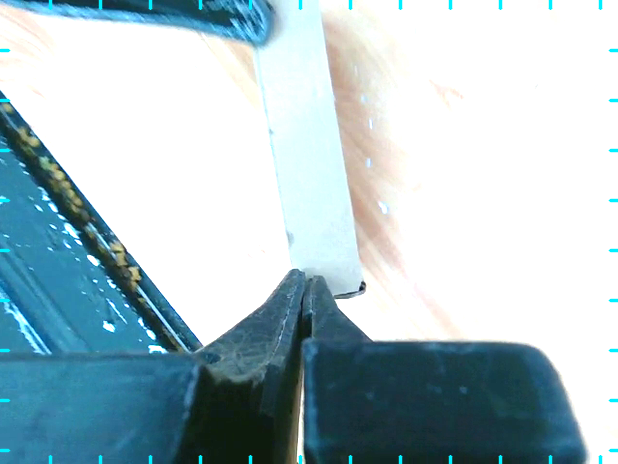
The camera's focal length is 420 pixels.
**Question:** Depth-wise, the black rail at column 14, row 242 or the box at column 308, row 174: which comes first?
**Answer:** The box

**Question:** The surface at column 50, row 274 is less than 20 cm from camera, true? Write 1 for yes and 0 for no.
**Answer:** 0

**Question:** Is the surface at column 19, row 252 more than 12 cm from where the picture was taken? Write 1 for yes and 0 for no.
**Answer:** 1

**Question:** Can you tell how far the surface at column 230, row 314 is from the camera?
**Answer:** 25.2 cm

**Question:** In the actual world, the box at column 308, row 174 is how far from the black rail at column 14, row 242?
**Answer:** 22.3 cm

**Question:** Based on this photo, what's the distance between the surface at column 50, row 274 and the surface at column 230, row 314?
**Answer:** 12.0 cm

